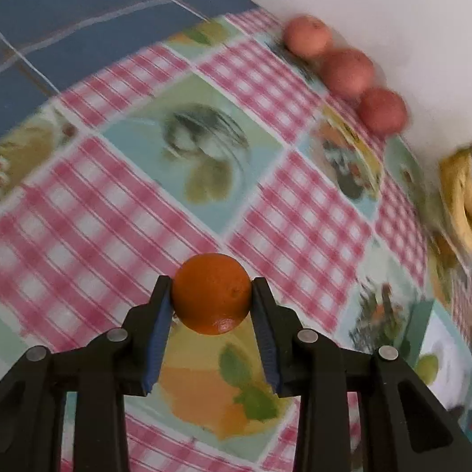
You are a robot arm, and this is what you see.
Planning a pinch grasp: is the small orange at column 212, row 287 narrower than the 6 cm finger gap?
yes
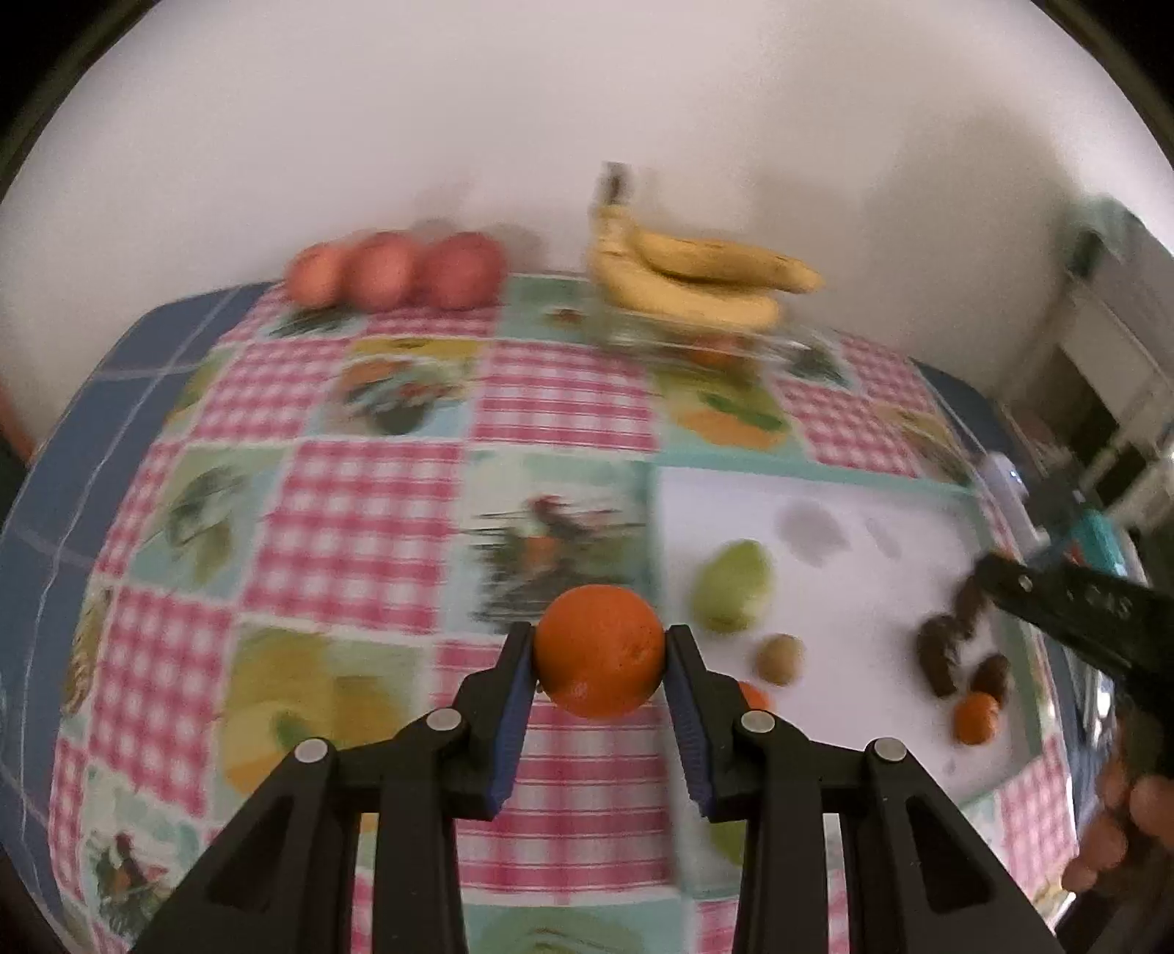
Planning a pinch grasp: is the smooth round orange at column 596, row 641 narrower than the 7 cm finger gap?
yes
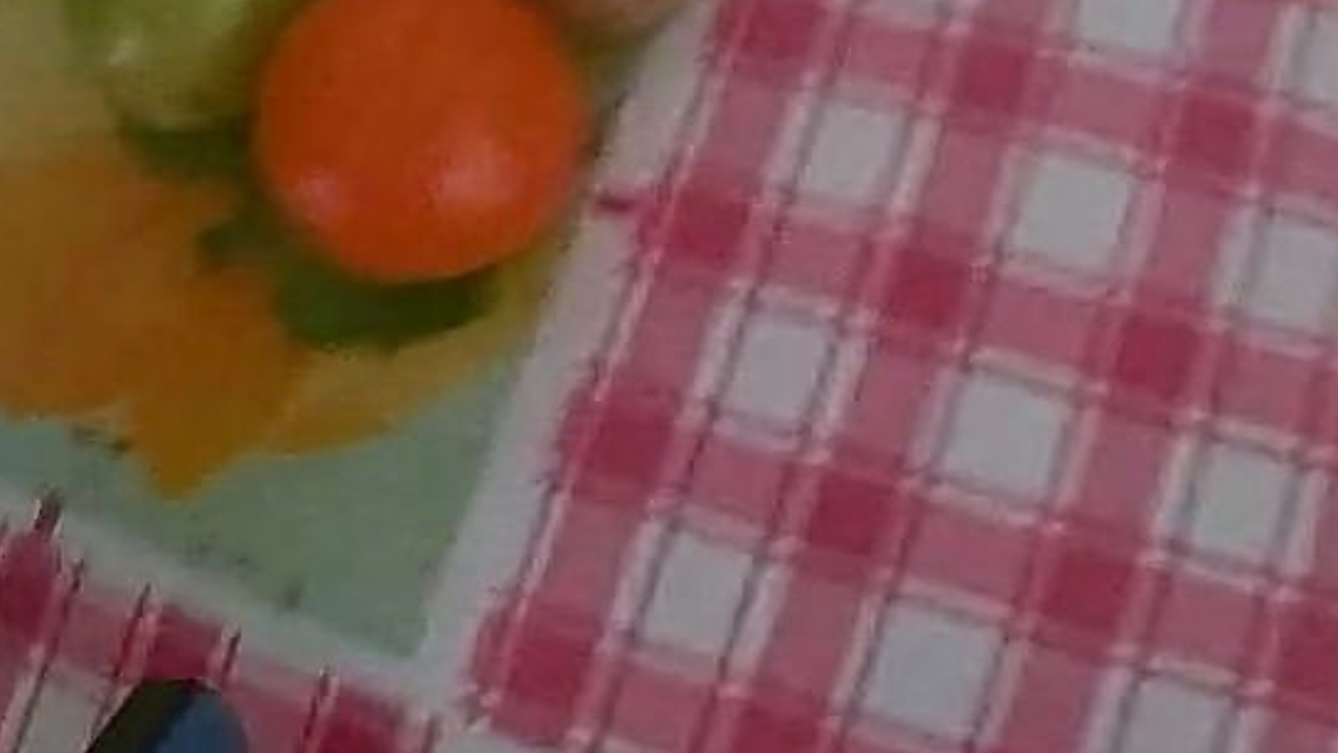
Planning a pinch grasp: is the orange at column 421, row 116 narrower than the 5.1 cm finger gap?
yes
